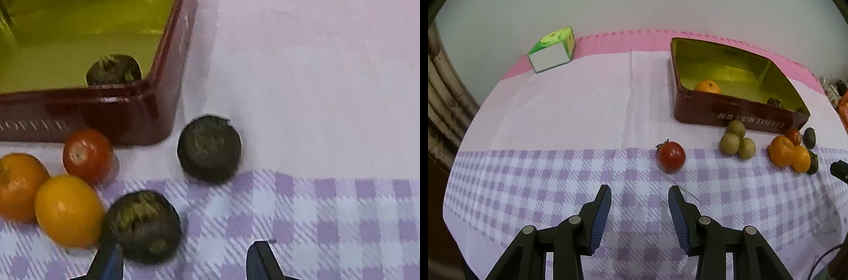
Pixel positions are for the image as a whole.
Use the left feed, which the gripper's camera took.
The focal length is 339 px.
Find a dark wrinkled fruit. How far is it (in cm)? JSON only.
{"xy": [113, 71], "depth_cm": 21.9}
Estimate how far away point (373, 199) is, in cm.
17.2
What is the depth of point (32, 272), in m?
0.174
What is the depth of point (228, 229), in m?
0.172
